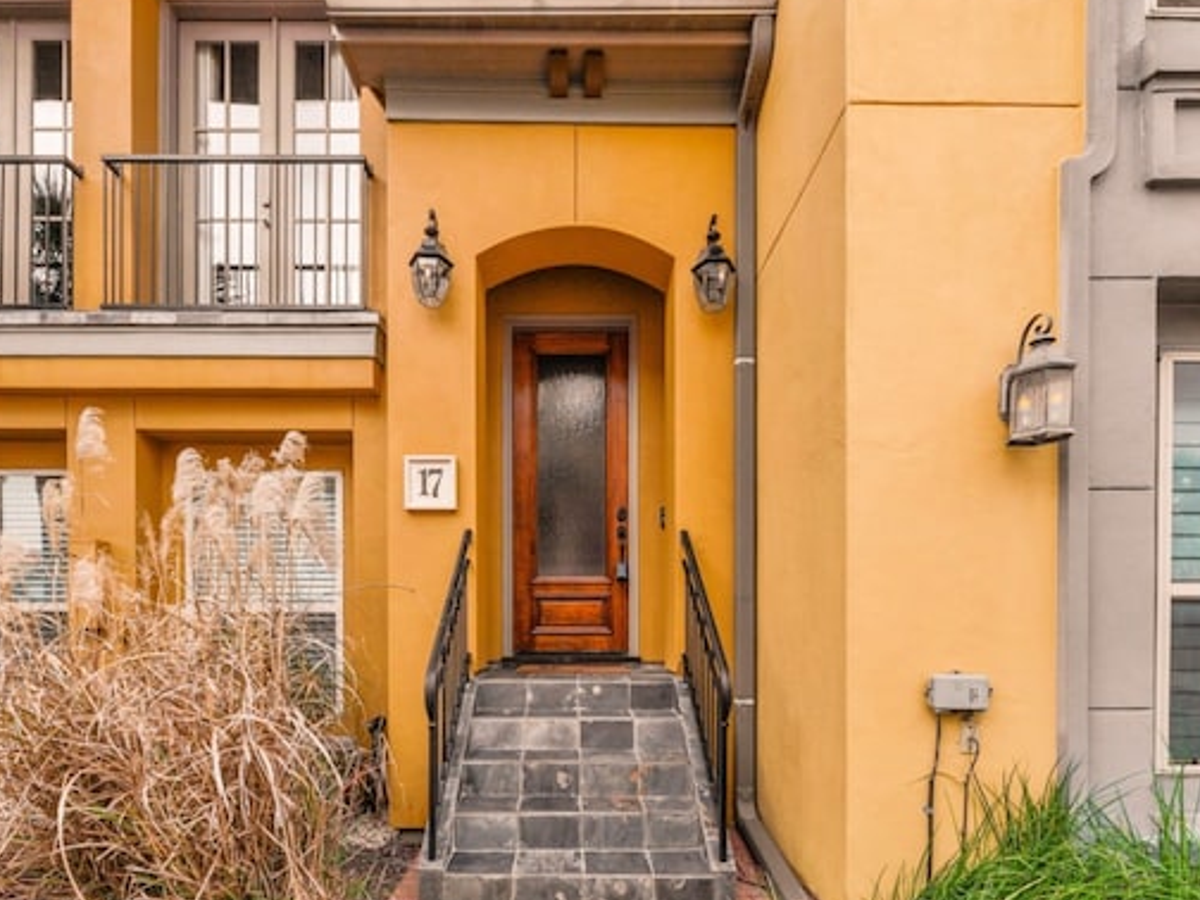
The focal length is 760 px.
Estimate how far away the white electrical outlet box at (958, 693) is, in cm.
291.2
